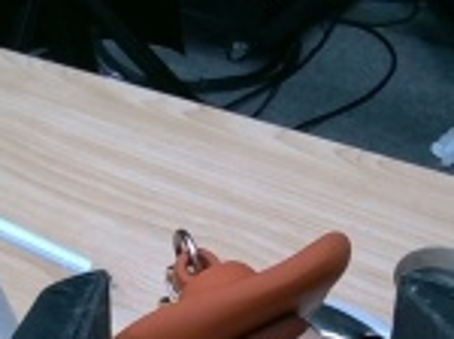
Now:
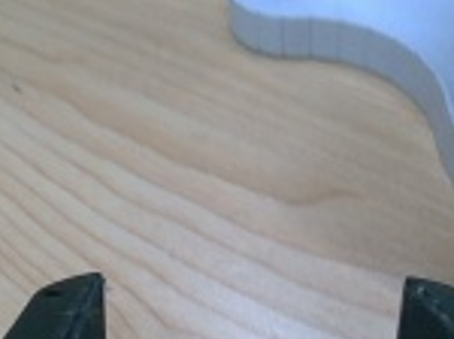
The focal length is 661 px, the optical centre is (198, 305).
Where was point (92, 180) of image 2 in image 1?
out of view
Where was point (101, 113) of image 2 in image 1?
out of view
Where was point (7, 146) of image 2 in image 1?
out of view
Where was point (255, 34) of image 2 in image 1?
out of view
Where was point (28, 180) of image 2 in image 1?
out of view
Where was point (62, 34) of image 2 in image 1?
out of view
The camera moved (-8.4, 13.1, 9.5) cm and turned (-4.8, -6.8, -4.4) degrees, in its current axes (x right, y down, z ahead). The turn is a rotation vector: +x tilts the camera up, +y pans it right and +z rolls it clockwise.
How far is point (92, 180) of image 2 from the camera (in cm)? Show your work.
In image 1: out of view, so can't triangulate
Estimated depth ≈ 21.5 cm
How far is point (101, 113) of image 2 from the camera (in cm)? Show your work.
In image 1: out of view, so can't triangulate
Estimated depth ≈ 23.4 cm
